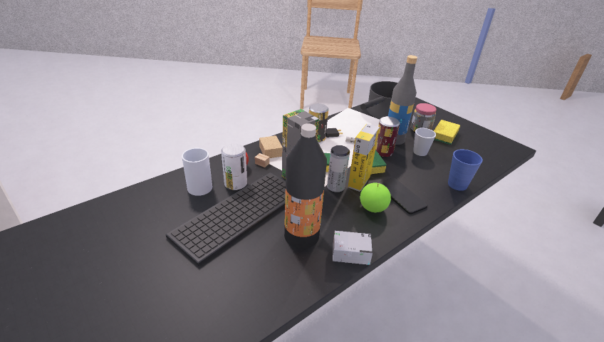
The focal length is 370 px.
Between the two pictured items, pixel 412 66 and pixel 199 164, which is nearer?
pixel 199 164

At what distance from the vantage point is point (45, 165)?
7.277 feet

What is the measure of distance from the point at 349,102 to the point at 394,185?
188.7cm

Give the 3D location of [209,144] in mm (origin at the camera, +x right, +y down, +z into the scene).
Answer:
(-614, -173, 2484)

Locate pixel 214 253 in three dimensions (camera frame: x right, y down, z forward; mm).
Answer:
(-205, 192, 869)

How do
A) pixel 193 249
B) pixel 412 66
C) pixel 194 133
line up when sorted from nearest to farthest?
pixel 193 249 < pixel 412 66 < pixel 194 133

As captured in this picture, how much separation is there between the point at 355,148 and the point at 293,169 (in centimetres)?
30.1

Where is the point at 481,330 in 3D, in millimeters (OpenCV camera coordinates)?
(710, 631, 1480)

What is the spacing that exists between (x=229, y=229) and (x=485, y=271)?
4.390ft

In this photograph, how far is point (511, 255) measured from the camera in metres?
1.810

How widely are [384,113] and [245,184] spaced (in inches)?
26.08

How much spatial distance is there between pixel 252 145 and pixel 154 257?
527 millimetres

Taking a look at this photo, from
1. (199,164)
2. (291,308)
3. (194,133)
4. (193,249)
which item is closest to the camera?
(291,308)

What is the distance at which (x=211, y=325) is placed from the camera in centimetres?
73.4

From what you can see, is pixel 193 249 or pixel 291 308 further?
pixel 193 249

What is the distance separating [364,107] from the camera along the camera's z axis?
4.233 ft

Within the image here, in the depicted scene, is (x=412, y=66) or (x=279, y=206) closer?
(x=279, y=206)

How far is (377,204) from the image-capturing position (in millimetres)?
979

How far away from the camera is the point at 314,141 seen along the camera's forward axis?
2.517ft

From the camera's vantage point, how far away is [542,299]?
1.611m

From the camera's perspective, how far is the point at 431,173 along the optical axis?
118.7cm

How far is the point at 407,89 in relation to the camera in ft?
3.954

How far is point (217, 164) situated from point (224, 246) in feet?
1.176
